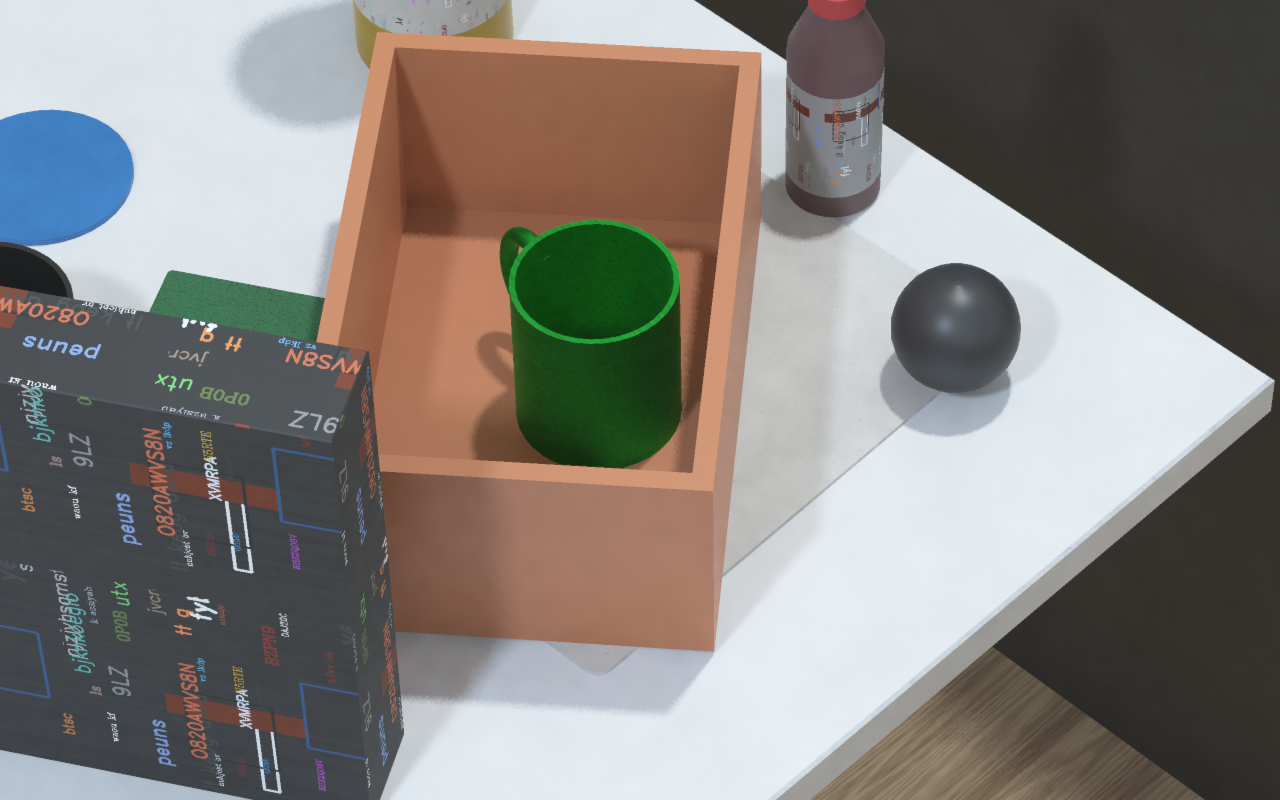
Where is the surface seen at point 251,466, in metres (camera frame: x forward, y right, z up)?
(1.934, -0.169, -0.029)

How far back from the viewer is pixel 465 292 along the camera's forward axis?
2337 millimetres

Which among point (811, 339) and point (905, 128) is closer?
point (811, 339)

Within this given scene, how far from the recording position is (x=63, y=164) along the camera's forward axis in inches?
94.80

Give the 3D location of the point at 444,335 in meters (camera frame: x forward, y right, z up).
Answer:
(2.316, -0.102, 0.034)

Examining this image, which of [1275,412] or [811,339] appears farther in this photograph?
[1275,412]

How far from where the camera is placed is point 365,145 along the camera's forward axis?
2245 millimetres

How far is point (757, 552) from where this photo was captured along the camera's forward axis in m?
2.22

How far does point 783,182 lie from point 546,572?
1.133ft

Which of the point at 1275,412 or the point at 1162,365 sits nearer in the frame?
the point at 1162,365

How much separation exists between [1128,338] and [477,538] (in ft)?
1.29

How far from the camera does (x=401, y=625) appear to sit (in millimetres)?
2183

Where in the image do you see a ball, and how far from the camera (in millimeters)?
(955, 328), 2238 millimeters

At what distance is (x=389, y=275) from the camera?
2.33 meters

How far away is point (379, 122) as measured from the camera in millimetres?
2256

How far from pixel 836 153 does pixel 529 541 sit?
0.33 m

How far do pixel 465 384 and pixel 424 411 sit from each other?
0.091 feet

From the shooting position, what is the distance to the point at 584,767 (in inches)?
83.94
